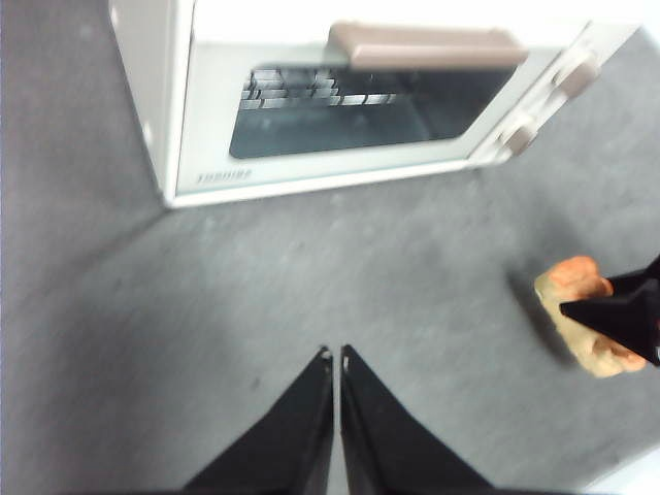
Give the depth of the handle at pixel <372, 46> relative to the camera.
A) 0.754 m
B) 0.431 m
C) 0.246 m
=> C) 0.246 m
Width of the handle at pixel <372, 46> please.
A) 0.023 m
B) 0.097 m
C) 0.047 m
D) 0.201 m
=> A) 0.023 m
